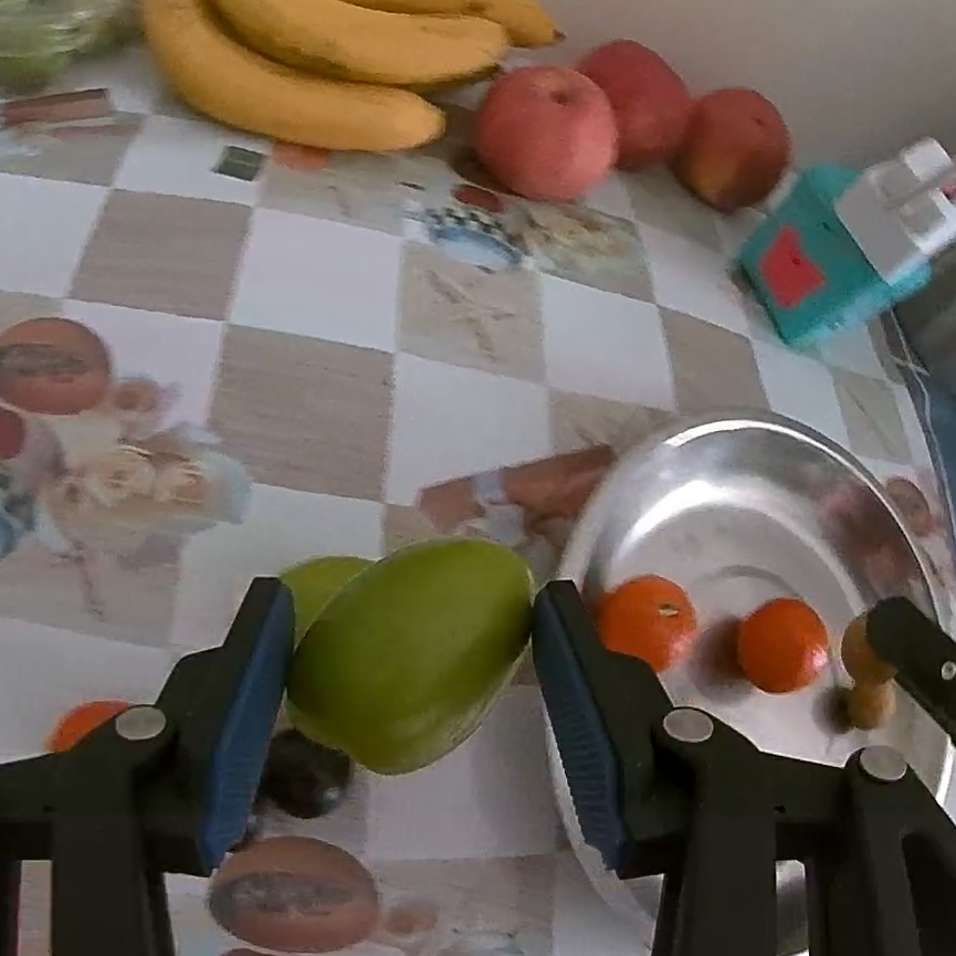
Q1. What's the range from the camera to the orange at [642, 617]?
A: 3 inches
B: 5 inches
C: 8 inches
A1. C

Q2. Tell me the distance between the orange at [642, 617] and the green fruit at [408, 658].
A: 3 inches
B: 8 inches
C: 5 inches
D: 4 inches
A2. C

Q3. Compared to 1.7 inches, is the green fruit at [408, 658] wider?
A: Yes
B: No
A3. B

